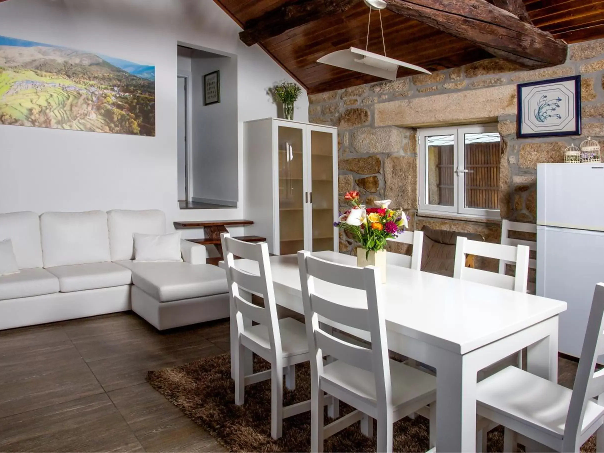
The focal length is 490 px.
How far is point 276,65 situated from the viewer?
5609 mm

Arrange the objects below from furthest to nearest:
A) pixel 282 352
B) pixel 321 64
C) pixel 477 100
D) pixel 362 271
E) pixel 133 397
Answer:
1. pixel 321 64
2. pixel 477 100
3. pixel 133 397
4. pixel 282 352
5. pixel 362 271

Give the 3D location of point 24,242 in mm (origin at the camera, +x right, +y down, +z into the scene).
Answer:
(-2261, 134, 3840)

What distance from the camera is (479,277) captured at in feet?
8.21

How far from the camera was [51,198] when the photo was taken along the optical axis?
4.23 metres

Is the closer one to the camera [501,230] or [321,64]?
[501,230]

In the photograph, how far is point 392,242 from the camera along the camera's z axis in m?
5.06

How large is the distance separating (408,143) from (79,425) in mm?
3987

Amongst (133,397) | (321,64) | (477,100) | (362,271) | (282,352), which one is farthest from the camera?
(321,64)

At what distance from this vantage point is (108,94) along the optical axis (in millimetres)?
4476

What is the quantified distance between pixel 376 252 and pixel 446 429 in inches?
35.1

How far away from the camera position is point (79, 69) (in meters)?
4.31

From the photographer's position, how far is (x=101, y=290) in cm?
378

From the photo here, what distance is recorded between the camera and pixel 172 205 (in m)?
4.93

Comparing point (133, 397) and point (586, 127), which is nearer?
point (133, 397)

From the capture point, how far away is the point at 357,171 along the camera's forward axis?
5396 mm

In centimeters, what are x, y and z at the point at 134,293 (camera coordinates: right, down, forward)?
(-135, 54, 384)

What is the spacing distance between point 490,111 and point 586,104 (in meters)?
0.71

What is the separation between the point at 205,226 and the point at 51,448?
3.12 metres

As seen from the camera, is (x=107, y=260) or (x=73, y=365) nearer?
(x=73, y=365)

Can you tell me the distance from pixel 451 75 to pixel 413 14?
65.9 inches

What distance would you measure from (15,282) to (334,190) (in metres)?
3.41

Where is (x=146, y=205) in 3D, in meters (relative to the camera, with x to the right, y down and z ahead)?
(-1.56, -0.21, 4.77)
